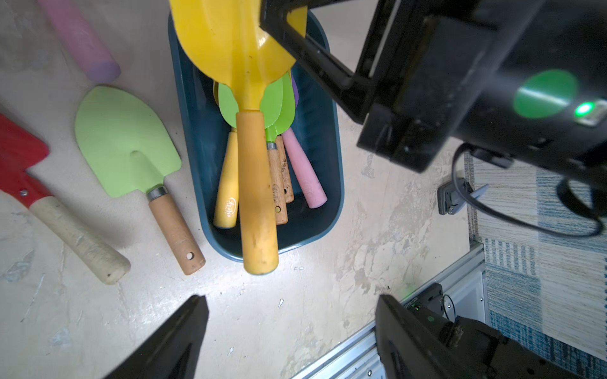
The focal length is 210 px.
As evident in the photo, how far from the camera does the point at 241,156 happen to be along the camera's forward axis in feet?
0.418

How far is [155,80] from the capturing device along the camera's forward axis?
0.212 meters

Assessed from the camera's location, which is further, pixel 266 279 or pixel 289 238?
pixel 266 279

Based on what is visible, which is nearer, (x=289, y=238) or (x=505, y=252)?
(x=289, y=238)

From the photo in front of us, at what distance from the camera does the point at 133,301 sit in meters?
0.215

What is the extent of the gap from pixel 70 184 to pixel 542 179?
2.550 feet

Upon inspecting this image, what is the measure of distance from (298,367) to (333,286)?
119mm

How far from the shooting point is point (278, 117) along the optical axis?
0.239 meters

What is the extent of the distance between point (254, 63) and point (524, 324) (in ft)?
2.721

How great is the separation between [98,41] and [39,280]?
0.204 meters

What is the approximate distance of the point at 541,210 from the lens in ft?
1.612

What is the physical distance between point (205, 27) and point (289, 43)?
0.138 feet

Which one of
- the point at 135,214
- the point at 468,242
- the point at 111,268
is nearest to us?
the point at 111,268

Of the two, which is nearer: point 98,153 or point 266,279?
point 98,153

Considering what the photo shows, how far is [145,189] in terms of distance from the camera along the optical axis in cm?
20.8

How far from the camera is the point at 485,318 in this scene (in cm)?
61.4

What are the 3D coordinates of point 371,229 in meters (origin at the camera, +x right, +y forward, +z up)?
(0.118, 0.386, -0.066)

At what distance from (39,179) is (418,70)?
0.946 feet

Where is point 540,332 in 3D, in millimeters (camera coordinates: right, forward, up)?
(568, 552, -320)

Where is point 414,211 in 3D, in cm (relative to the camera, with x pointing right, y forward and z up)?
(22.2, 44.5, -4.2)

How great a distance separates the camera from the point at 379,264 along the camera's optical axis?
1.315 feet

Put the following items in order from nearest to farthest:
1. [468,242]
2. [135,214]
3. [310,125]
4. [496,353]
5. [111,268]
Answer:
[111,268] < [135,214] < [310,125] < [496,353] < [468,242]

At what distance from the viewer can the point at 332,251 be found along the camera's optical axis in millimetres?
345
